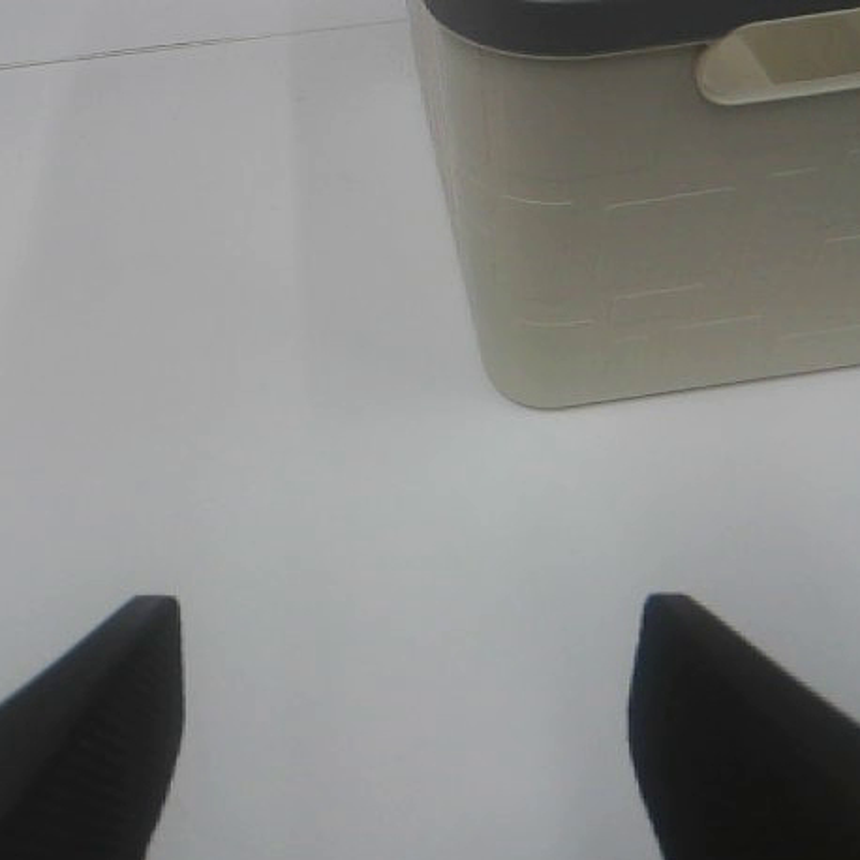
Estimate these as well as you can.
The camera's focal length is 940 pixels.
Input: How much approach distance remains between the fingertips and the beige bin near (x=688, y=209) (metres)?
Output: 0.240 metres
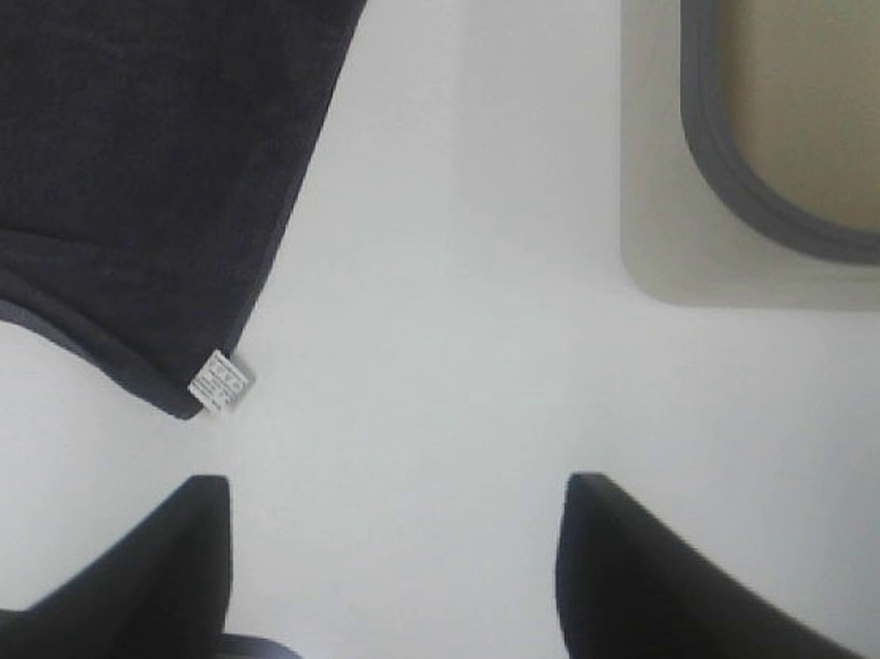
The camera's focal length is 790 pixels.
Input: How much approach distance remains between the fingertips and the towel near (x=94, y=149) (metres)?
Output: 0.358 metres
